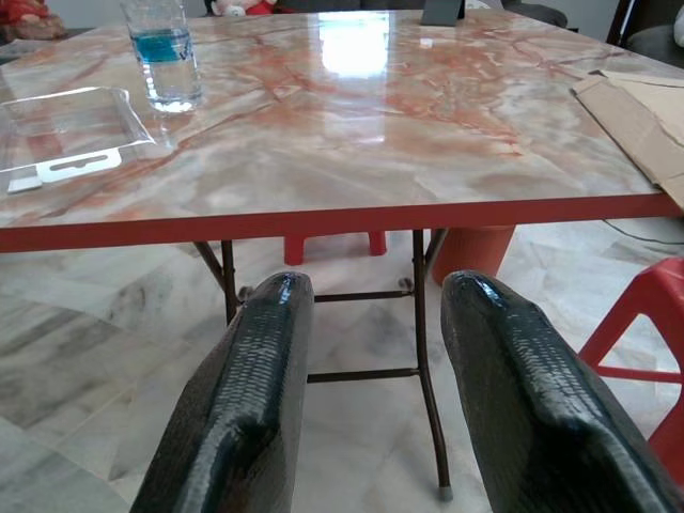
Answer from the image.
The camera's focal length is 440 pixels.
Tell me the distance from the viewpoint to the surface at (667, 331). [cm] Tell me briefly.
Roughly 61.4 cm.
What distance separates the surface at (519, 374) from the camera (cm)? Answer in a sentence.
It's roughly 6.2 cm from the lens.
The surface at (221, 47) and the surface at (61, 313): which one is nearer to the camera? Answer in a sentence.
The surface at (221, 47) is nearer.
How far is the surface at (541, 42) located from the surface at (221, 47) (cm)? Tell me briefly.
Estimated: 49.3 cm.
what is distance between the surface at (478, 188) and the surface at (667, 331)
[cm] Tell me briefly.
About 52.2 cm apart.
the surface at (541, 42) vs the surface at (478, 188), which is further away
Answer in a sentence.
That's the surface at (541, 42).
